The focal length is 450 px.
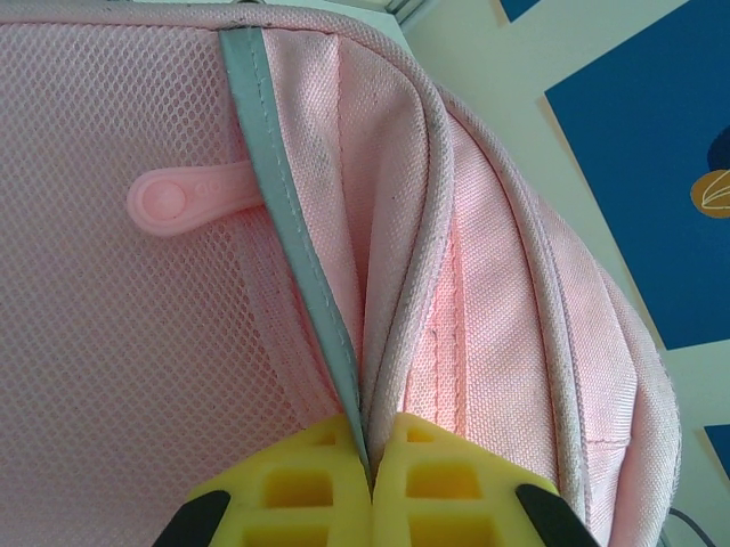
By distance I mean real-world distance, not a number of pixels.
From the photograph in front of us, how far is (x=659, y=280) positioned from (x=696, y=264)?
48mm

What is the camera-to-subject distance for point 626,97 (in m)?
0.586

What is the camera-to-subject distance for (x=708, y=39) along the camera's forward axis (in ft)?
1.719

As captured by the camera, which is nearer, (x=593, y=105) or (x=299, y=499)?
(x=299, y=499)

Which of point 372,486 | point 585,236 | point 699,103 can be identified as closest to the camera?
point 372,486

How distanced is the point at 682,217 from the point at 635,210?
0.055 metres

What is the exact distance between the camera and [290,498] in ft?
0.235

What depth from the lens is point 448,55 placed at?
0.705 metres

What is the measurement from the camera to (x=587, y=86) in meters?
0.607

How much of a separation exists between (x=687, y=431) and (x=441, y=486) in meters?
0.783

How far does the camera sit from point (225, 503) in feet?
0.200

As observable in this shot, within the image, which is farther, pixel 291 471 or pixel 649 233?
pixel 649 233

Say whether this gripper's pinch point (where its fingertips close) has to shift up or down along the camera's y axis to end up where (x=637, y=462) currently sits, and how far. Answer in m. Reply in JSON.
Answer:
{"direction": "down", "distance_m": 0.025}

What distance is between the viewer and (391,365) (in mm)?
83

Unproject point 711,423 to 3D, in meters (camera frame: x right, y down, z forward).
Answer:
(0.500, 0.218, 0.643)

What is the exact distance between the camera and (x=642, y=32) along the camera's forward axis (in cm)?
55.7

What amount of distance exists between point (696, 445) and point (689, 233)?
32.5 centimetres

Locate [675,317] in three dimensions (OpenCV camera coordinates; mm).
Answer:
(439, 63, 628)

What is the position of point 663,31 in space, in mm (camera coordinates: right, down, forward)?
(365, -297, 545)

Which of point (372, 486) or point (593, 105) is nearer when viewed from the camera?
point (372, 486)

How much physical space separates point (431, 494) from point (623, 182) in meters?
0.663

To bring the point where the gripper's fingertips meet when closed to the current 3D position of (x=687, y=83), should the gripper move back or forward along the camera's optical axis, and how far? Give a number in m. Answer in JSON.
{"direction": "forward", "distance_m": 0.453}

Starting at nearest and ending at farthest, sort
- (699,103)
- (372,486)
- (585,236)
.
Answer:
(372,486)
(699,103)
(585,236)

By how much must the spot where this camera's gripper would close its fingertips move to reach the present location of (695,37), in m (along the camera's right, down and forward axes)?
(0.391, -0.316, 0.436)

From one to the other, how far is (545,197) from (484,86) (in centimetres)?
19.6

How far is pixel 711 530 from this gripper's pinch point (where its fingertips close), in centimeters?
87.5

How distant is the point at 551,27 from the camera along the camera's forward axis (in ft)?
2.010
